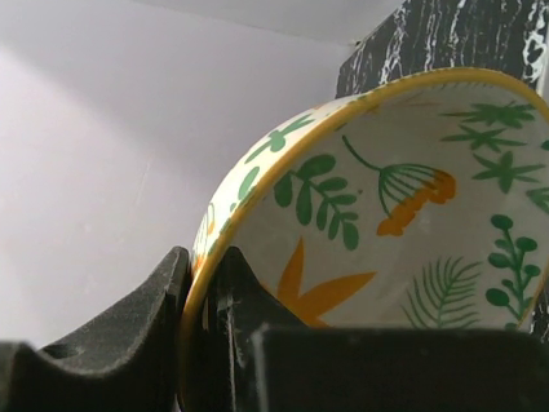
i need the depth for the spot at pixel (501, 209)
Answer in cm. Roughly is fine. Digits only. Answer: 18
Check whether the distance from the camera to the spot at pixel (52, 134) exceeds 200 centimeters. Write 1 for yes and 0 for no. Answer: 0
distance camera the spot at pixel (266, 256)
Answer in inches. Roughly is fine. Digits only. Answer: 7
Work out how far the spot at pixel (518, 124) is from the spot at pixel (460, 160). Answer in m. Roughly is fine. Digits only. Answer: 0.02
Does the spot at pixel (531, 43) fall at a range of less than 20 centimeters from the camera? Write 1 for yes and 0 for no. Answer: 0
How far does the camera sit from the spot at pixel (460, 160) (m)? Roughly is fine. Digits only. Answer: 0.17
